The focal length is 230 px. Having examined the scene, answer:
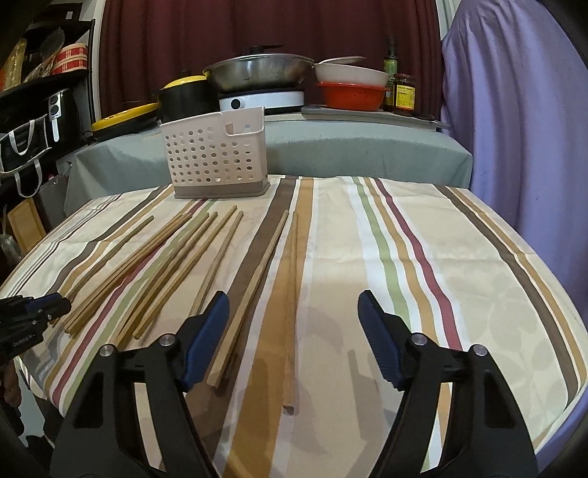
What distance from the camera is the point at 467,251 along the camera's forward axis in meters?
0.219

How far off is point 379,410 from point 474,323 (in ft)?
0.371

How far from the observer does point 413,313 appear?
15.9cm

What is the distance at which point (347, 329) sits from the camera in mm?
154

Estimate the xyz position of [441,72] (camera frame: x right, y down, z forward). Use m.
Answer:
(0.568, -0.636, 0.557)

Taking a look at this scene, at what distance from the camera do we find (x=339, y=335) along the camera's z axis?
0.150 metres

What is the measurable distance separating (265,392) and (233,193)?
0.317 meters

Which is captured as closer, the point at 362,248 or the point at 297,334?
the point at 297,334

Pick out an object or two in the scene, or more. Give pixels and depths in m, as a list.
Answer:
- cream bowl [351, 75]: 0.454 m
- red bowl [351, 96]: 0.498 m
- steel pan [259, 72]: 0.442 m

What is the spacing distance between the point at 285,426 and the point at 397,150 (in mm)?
518

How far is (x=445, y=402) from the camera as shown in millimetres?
91

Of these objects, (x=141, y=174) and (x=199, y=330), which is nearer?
(x=199, y=330)

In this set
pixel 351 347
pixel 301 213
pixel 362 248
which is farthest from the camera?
pixel 301 213

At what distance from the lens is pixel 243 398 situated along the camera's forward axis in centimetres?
11.2

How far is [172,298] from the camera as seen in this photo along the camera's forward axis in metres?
0.182

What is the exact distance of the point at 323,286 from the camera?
19.3 centimetres

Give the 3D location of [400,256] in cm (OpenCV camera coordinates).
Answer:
(11.2, 2.0, 22.1)

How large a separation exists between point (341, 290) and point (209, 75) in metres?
0.638
